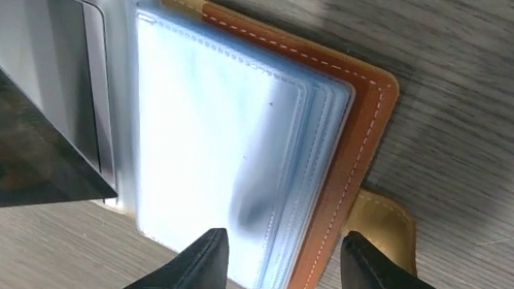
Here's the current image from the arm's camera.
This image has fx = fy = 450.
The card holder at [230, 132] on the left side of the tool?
yes
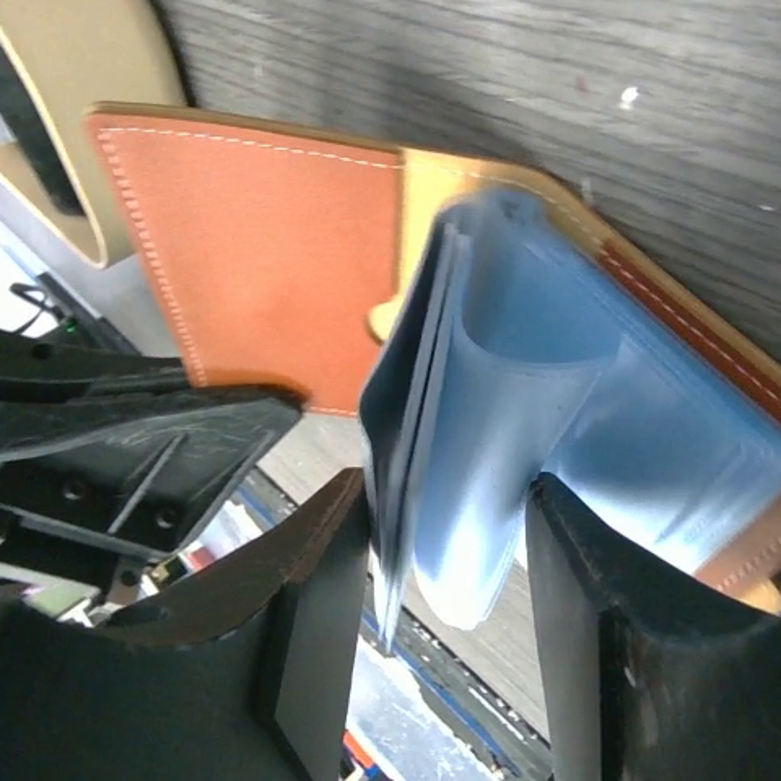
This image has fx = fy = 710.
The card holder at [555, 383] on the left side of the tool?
no
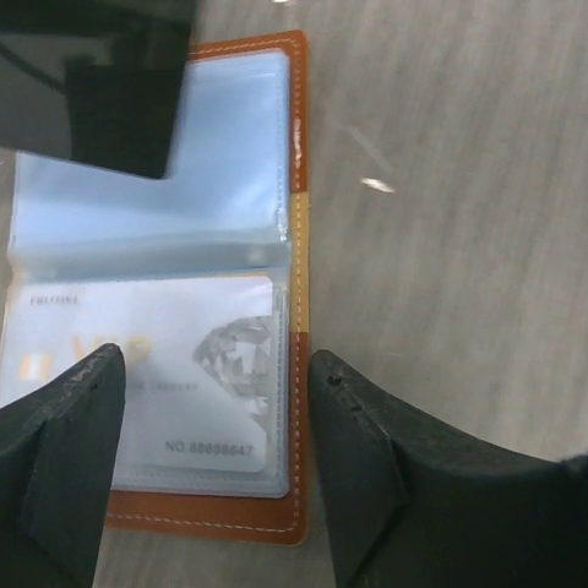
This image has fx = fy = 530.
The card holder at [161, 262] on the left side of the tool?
yes
